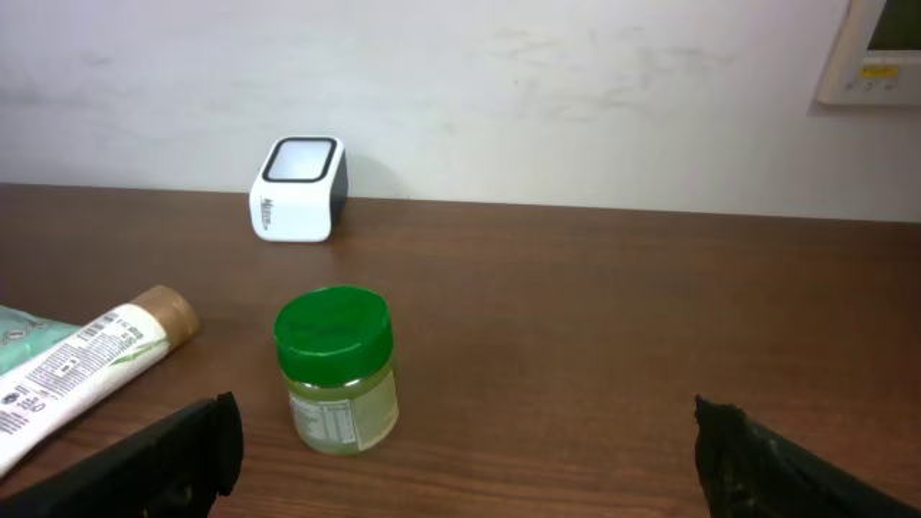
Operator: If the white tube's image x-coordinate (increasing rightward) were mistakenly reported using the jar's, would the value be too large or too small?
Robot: Too large.
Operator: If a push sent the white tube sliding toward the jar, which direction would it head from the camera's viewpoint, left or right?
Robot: Right.
